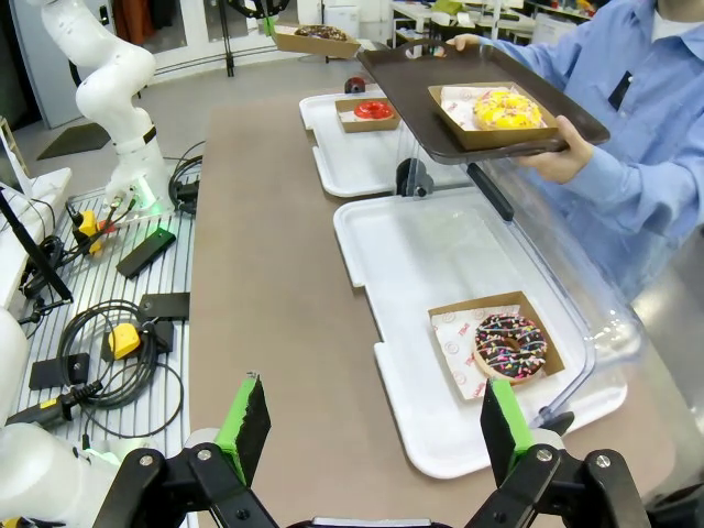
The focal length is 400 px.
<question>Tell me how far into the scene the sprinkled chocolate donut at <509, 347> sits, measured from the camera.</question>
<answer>around 45.1 cm</answer>
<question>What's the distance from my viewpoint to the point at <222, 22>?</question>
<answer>around 324.5 cm</answer>
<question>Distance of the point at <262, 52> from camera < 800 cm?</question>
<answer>yes</answer>
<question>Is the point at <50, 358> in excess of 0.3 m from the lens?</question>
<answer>yes</answer>
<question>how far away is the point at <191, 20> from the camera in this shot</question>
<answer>around 314.8 cm</answer>
